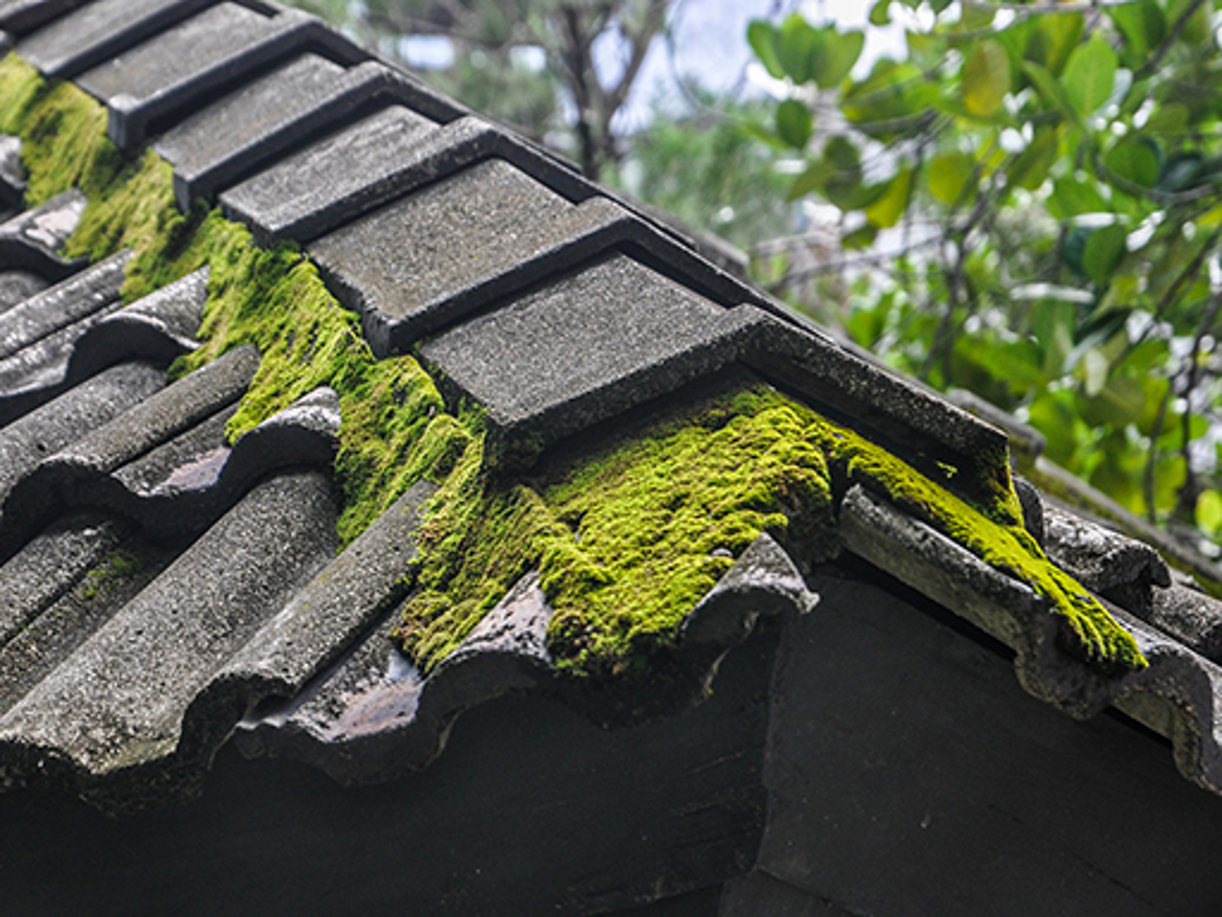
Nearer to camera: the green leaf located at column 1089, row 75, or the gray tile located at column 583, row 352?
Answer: gray tile
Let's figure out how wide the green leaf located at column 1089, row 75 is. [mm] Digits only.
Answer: 53
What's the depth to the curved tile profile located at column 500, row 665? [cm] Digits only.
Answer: 87.7
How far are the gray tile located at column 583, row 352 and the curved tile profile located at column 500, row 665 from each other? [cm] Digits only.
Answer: 24.1
